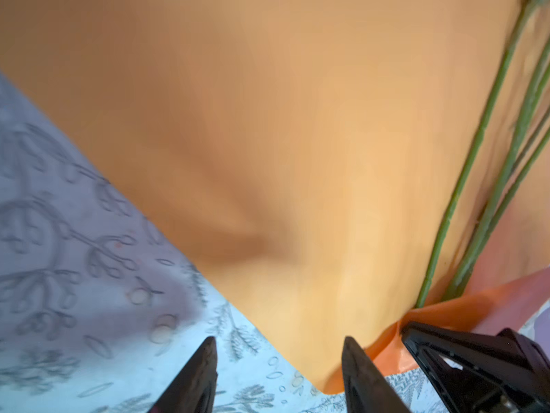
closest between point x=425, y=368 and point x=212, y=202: point x=212, y=202
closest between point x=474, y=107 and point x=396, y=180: point x=396, y=180
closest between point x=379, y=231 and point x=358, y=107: point x=358, y=107
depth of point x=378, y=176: 13.4 cm
